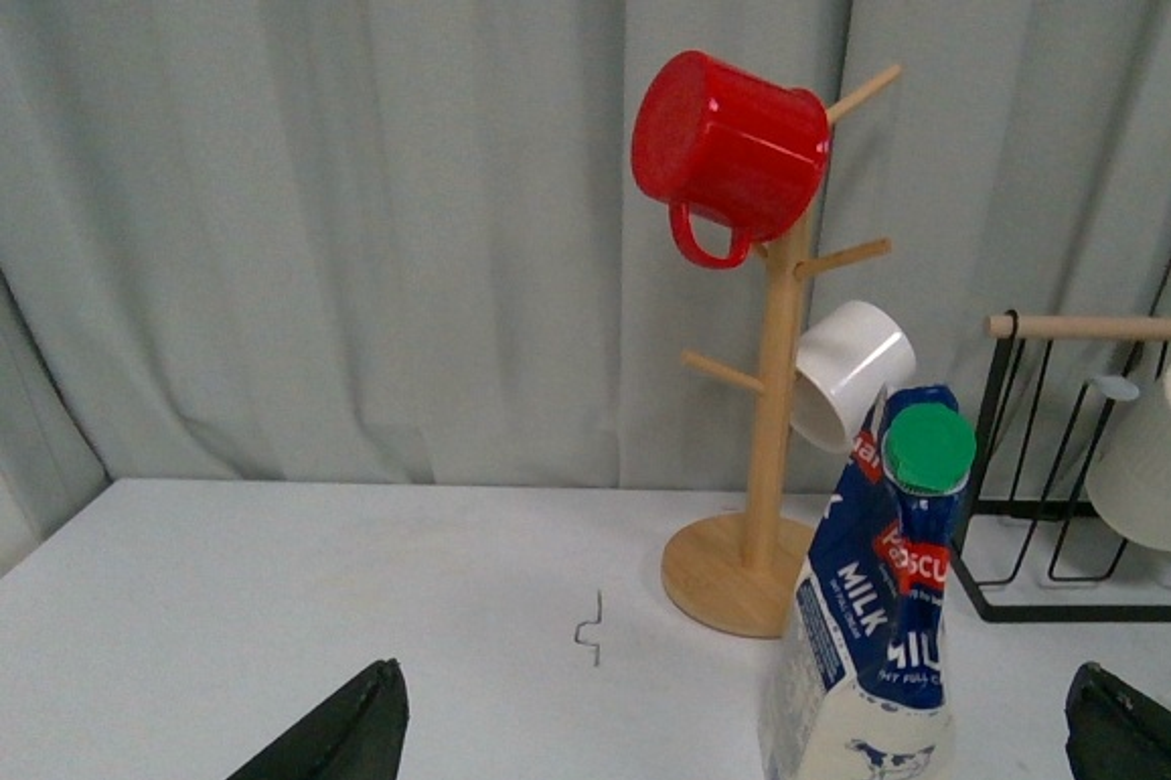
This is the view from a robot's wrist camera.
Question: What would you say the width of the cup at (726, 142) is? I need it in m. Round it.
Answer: I'd estimate 0.09 m.

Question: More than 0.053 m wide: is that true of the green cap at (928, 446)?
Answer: no

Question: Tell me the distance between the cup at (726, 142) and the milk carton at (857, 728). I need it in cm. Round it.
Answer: That's roughly 25 cm.

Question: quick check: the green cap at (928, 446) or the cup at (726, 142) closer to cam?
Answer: It's the green cap.

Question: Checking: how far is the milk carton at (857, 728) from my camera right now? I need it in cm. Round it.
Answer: Roughly 32 cm from the viewpoint.

